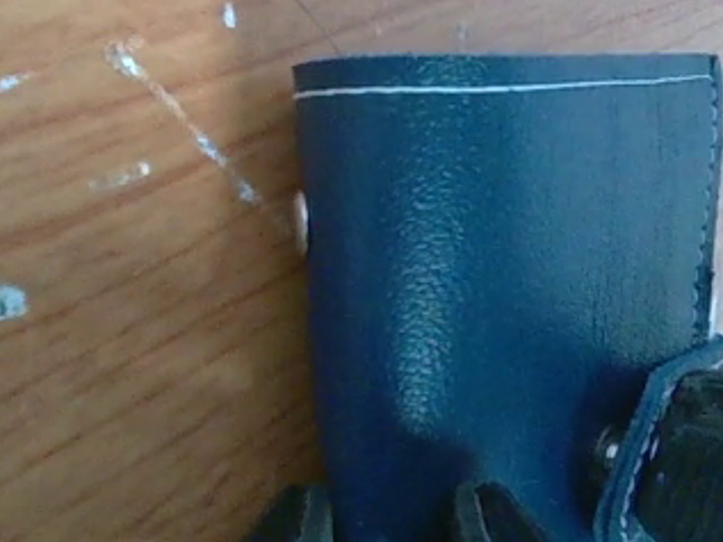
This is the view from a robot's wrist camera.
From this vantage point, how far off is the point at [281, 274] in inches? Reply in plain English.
The camera is 3.7 inches from the point at [281, 274].
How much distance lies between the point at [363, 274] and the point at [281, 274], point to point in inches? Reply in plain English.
My estimate is 0.6 inches.
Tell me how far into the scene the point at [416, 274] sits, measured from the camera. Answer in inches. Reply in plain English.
Roughly 3.3 inches.
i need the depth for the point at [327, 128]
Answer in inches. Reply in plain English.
I'd say 3.2 inches.
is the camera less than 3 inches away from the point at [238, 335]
no
